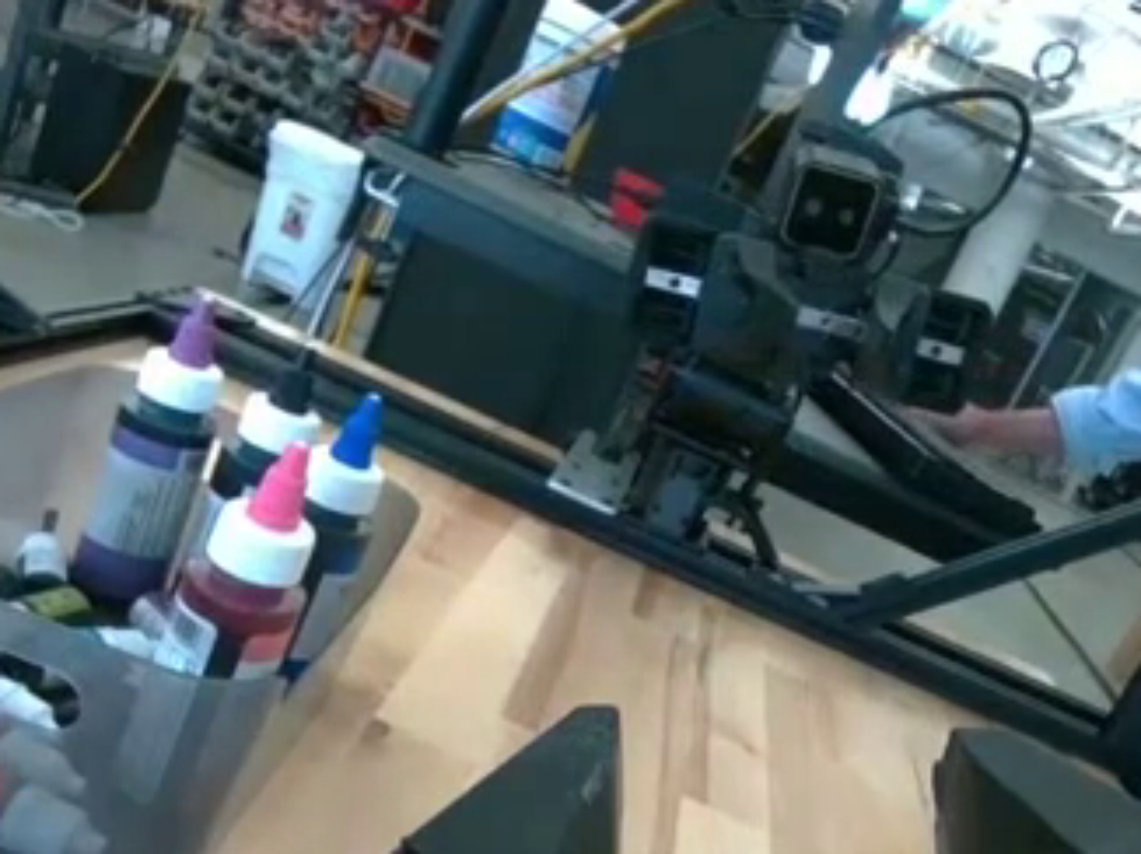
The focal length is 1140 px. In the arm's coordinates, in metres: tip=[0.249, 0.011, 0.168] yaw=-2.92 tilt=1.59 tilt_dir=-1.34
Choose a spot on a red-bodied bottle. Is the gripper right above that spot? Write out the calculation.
Red-bodied bottle: pixel (250, 572)
Going straight down, the gripper lands: below the picture
Offset right in the picture ~ -0.095 m
Offset up in the picture ~ 0.176 m
Picture right, in the arm's axes = (cos(yaw), sin(yaw)) = (cos(-2.92), sin(-2.92)) = (-0.976, -0.220)
Picture up, in the arm's axes = (-sin(yaw), cos(yaw)) = (0.220, -0.976)
Move = offset right * picture right + offset up * picture up = -0.095 * (-0.976, -0.220) + 0.176 * (0.220, -0.976) = (0.131, -0.151) m
New position = tip + move = (0.249, 0.011) + (0.131, -0.151) = (0.380, -0.140) m
Length of the move = sqrt(0.131**2 + (-0.151)**2) = 0.200 m
Lined up (within 0.02 m)? 0.200 >= 0.02, so no
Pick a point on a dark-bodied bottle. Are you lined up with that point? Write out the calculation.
Dark-bodied bottle: pixel (159, 477)
Going straight down, the gripper lands: below the picture
Offset right in the picture ~ -0.140 m
Offset up in the picture ~ 0.226 m
Picture right, in the arm's axes = (cos(yaw), sin(yaw)) = (cos(-2.92), sin(-2.92)) = (-0.976, -0.220)
Picture up, in the arm's axes = (-sin(yaw), cos(yaw)) = (0.220, -0.976)
Move = offset right * picture right + offset up * picture up = -0.140 * (-0.976, -0.220) + 0.226 * (0.220, -0.976) = (0.186, -0.190) m
New position = tip + move = (0.249, 0.011) + (0.186, -0.190) = (0.435, -0.179) m
Length of the move = sqrt(0.186**2 + (-0.190)**2) = 0.266 m
Lined up (within 0.02 m)? 0.266 >= 0.02, so no
